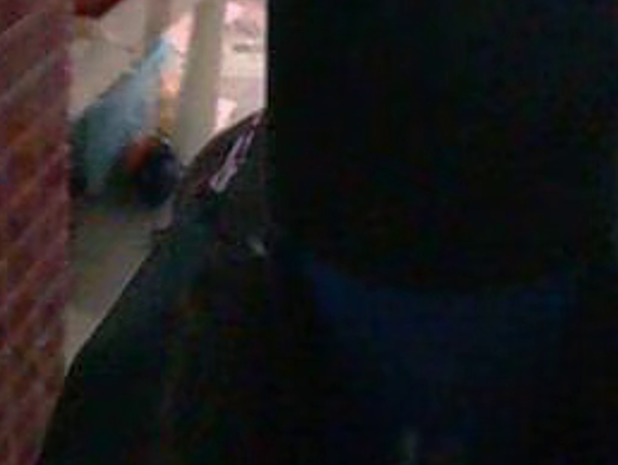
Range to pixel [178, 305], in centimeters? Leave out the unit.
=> 6.4
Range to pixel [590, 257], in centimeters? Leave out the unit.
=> 7.1
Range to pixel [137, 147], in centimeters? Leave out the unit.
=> 133.5
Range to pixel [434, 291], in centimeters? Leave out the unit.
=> 7.1
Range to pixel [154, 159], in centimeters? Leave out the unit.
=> 132.6
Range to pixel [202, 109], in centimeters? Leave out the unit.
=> 133.8
